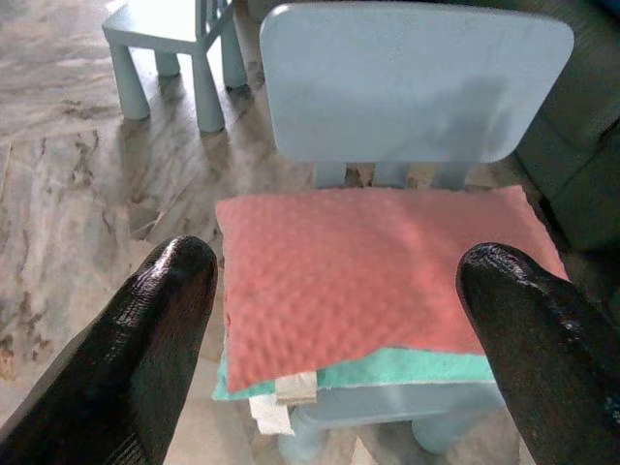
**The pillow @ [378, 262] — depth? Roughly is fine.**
I'd estimate 46 cm.

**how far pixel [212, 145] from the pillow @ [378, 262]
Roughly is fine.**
Just about 92 cm.

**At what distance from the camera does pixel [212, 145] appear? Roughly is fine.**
Depth: 123 cm.

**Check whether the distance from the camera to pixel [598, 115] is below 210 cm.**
yes

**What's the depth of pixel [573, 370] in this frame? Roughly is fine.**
6 cm from the camera.

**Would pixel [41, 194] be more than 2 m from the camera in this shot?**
no

